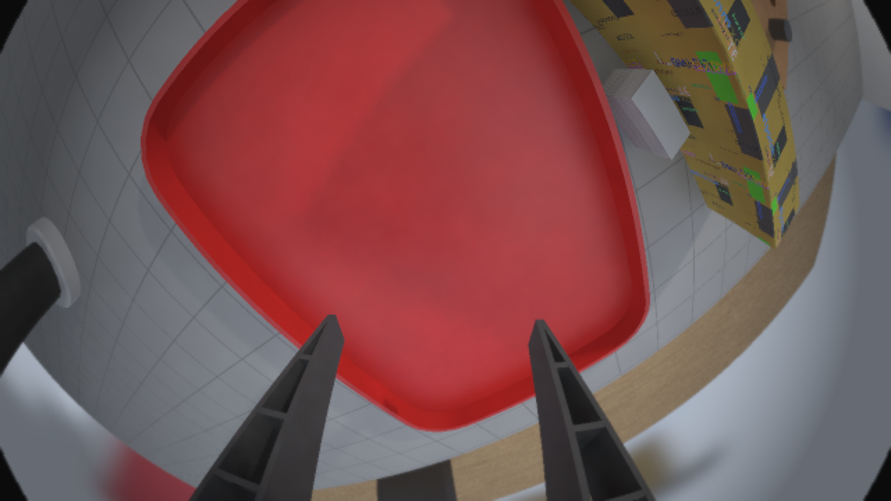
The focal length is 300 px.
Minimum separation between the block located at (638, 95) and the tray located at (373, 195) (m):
0.007
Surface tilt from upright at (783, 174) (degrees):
90
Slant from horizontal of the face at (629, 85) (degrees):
89
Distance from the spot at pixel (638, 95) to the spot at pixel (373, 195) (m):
0.131
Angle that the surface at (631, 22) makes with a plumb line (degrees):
0
